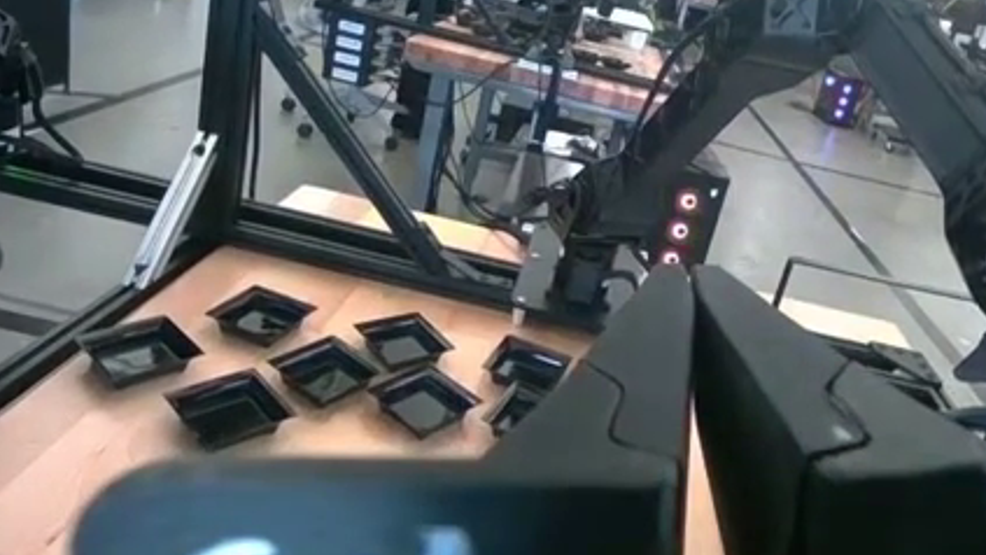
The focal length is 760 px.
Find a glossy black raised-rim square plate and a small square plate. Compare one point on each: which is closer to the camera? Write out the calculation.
Glossy black raised-rim square plate: pixel (406, 343), depth ≈ 62.2 cm
Small square plate: pixel (427, 402), depth ≈ 56.1 cm
Compare the depths: 56.1 < 62.2
Closer: small square plate
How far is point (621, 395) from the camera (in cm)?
6.7
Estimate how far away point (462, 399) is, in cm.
57.0
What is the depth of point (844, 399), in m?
0.066
